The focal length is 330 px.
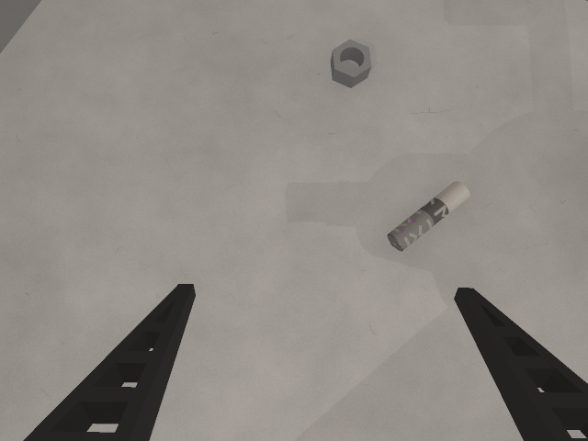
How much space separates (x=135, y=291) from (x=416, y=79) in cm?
18.3

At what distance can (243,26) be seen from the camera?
0.188m

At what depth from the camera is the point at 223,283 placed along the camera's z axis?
163mm

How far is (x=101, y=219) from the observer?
0.168 metres

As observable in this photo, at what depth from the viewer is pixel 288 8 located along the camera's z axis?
0.624 ft

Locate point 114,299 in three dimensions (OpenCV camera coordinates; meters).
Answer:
(-0.087, 0.038, 0.161)

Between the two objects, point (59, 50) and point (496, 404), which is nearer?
point (496, 404)

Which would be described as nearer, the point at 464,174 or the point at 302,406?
the point at 302,406

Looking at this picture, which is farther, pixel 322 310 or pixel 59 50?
pixel 59 50

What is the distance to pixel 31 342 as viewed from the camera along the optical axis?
157mm

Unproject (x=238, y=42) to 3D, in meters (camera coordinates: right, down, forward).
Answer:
(-0.031, -0.099, 0.186)

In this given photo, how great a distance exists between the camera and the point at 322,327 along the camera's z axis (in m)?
0.159

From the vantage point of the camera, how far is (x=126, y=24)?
7.40 inches

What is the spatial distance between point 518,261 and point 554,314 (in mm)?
29

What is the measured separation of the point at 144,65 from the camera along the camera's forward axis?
0.602 ft

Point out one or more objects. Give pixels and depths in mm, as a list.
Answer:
- battery [428,215]: 159 mm
- nut [354,55]: 180 mm

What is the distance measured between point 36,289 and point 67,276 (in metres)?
0.016

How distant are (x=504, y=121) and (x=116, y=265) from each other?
0.701 ft
